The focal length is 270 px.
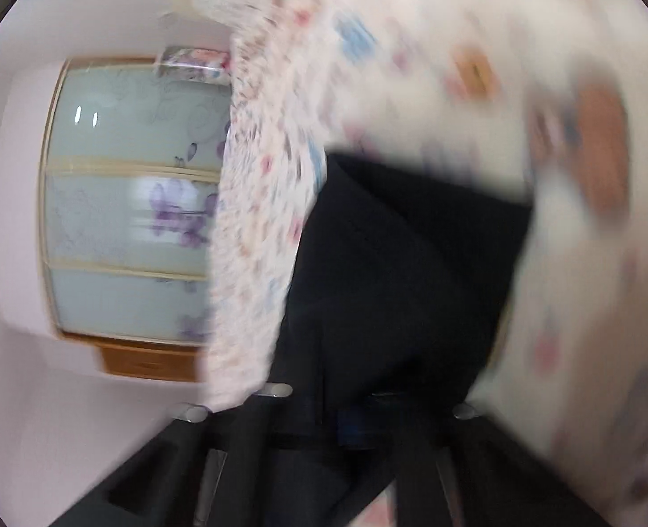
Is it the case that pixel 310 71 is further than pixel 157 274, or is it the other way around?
pixel 157 274

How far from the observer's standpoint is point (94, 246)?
1726mm

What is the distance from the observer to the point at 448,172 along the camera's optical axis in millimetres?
95

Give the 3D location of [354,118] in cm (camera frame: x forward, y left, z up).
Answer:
(14.6, -1.8, 8.6)

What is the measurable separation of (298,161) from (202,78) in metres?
1.878

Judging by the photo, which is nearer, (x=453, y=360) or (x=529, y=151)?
(x=529, y=151)

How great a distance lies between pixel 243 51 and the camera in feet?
2.218

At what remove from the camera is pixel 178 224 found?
1988 millimetres

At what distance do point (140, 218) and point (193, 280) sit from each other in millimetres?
711

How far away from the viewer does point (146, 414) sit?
2435 mm

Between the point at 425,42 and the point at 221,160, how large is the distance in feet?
7.098

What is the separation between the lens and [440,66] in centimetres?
8.5

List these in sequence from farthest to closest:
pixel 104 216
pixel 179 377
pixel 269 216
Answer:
pixel 179 377, pixel 104 216, pixel 269 216

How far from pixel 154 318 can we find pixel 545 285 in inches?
107.00

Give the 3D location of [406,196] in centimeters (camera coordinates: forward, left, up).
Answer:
(11.2, -3.5, 2.9)

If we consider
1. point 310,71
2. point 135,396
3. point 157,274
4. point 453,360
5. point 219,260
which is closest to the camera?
point 453,360

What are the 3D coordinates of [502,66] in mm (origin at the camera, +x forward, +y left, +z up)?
(64, -64, 71)

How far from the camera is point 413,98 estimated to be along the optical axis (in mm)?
102

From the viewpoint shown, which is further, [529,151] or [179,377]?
[179,377]

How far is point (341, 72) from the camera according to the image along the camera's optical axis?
157mm

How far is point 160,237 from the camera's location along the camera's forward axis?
6.436 ft

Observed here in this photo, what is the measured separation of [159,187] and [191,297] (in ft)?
3.275
